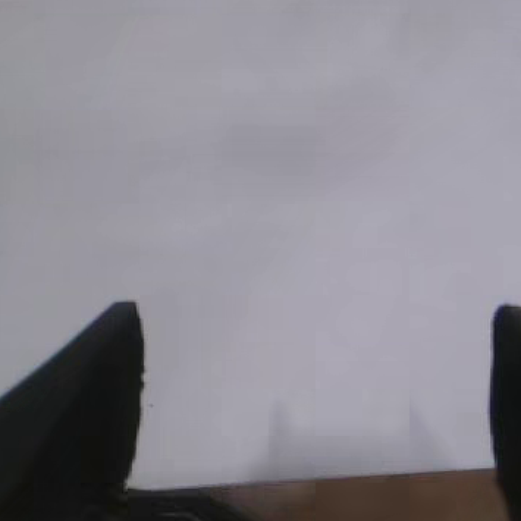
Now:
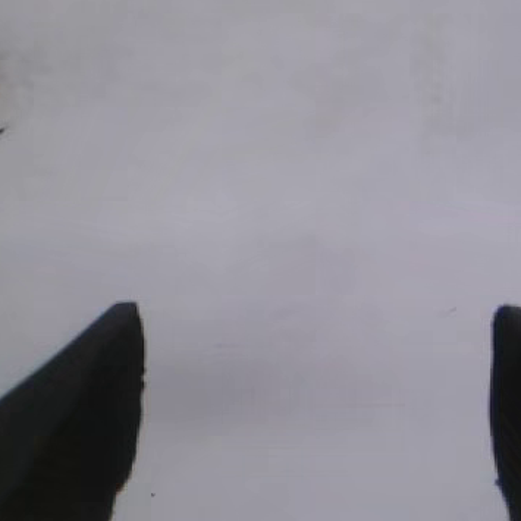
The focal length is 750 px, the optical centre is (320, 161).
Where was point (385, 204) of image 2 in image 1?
[352, 113]
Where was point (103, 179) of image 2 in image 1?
[68, 95]
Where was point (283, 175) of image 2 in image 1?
[250, 84]
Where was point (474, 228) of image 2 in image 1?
[438, 135]
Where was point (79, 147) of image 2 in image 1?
[39, 58]
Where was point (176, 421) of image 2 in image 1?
[168, 341]
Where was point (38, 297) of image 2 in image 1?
[24, 225]
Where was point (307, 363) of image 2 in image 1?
[283, 280]
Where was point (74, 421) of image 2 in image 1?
on the gripper
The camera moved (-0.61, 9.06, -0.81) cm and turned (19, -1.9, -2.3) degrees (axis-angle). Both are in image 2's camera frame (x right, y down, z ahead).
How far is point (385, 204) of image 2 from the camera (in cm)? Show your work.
In image 1: (352, 113)
Lens distortion: small
Without the rotation = (352, 113) rotated by (-19, 1.9, 2.3) degrees = (376, 369)
Parallax in y = 369 - 204 = 165 px
Pixels from centre = 369 - 161 = 208 px
Depth = (focal length · move down - pixels from centre · move ahead) / parallax = (750 · 9.06 - 208 · (-0.81)) / 165 = (6795 - (-168.48)) / 165 = 6963.48 / 165 = 42.2 cm
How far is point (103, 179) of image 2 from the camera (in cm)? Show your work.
In image 1: (68, 95)
Lens distortion: small
Without the rotation = (68, 95) rotated by (-19, 1.9, 2.3) degrees = (88, 337)
Parallax in y = 337 - 179 = 158 px
Pixels from centre = 337 - 161 = 176 px
Depth = (focal length · move down - pixels from centre · move ahead) / parallax = (750 · 9.06 - 176 · (-0.81)) / 158 = (6795 - (-142.56)) / 158 = 6937.56 / 158 = 43.9 cm
